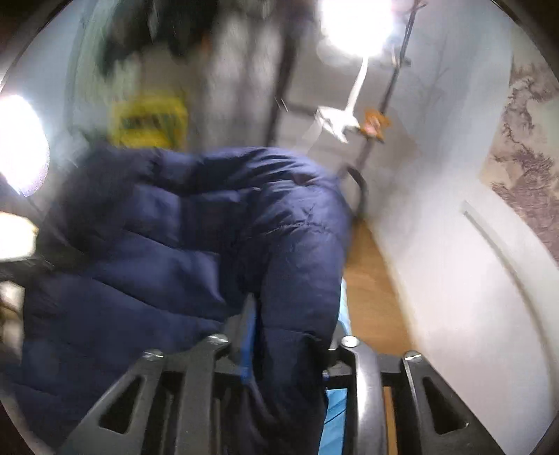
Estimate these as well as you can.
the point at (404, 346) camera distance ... 664 mm.
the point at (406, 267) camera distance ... 916 mm.
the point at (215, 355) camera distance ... 64 mm.
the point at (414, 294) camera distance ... 810 mm.
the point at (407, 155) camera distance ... 1005 mm.
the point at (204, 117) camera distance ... 485 mm.
